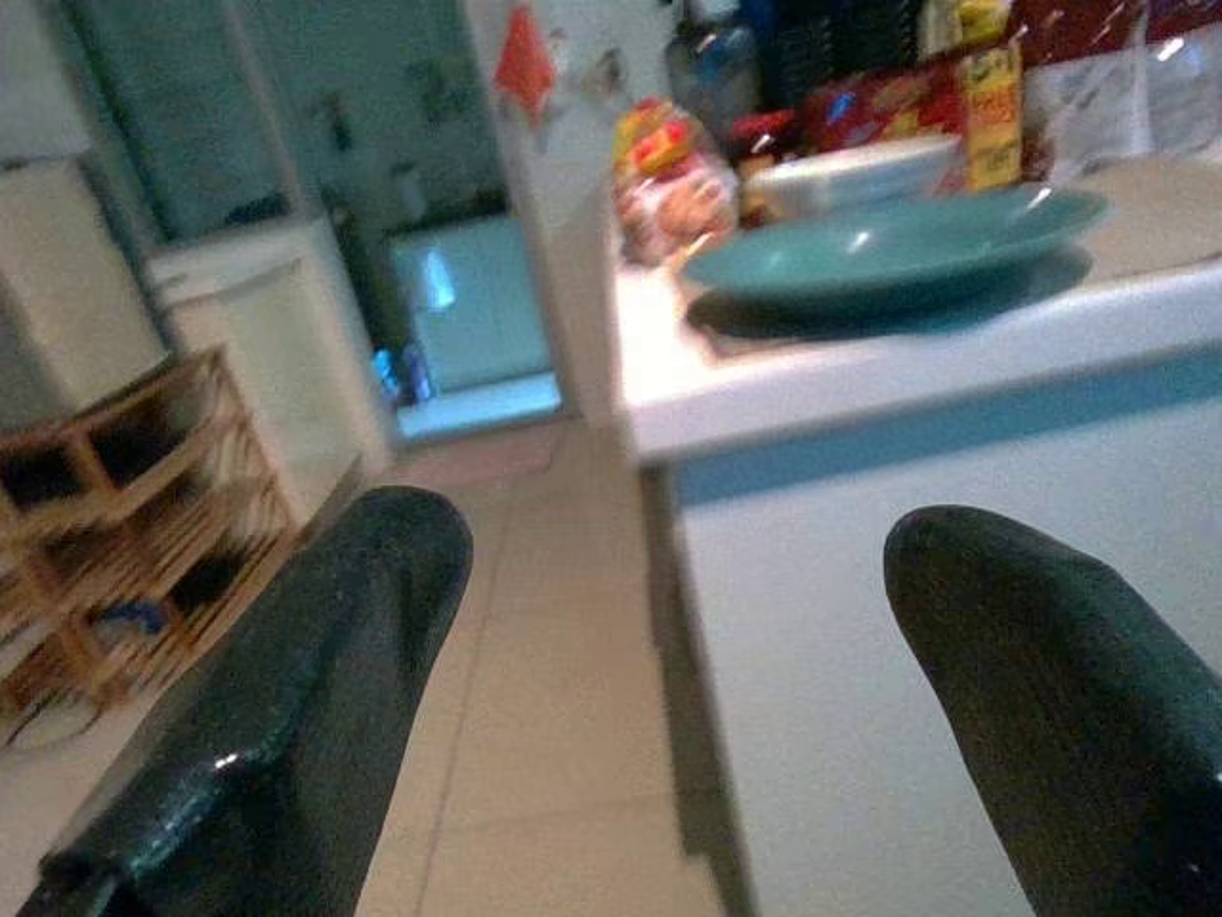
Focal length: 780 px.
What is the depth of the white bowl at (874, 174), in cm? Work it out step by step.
Real span ≈ 14.2 cm
Edges: (758, 195), (953, 160)
Span in pixels = √((953 − 758)² + (195 − 160)²) = 198 px
Distance from the camera = focal length × real span / span in pixels = 780 × 14.2 / 198 = 55.9 cm
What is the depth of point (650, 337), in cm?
48.6
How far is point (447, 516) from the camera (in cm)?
9.4
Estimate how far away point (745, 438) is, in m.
0.402
